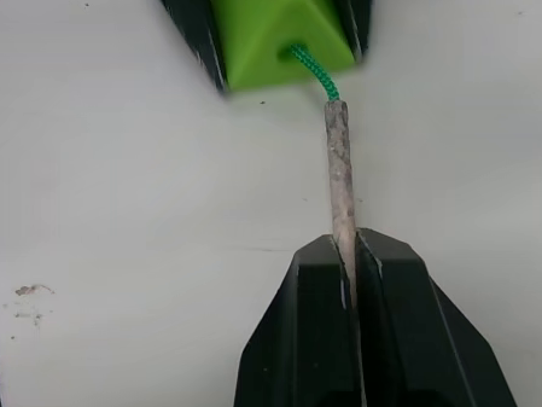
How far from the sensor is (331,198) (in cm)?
10.2

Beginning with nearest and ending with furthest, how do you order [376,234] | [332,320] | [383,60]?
[332,320] < [376,234] < [383,60]

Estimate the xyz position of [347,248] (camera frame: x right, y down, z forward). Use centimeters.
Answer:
(1.5, 0.9, 9.3)

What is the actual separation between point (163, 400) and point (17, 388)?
0.033 metres

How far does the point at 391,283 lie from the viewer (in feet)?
0.234

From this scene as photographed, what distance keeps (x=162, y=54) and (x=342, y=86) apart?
0.049m

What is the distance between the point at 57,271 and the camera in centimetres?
10.9

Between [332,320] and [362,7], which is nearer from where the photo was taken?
[332,320]

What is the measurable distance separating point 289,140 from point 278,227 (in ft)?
0.074

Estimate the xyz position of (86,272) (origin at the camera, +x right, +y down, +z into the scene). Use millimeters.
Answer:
(-41, 16, 109)

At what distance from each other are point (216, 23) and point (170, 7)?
1.2 cm

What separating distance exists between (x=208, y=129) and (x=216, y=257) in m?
0.033

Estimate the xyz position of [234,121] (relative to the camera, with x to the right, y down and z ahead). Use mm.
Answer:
(-9, -20, 119)

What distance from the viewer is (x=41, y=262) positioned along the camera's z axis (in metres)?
0.111

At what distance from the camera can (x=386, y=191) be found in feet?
0.353

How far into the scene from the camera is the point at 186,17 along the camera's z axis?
11.8 centimetres

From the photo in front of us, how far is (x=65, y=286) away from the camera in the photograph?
0.354ft

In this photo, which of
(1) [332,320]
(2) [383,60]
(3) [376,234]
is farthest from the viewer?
(2) [383,60]

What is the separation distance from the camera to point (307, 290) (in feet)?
0.225

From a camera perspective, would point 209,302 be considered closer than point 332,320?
No

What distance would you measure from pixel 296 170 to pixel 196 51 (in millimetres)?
39

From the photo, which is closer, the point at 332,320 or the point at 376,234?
the point at 332,320

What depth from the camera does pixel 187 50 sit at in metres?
0.130
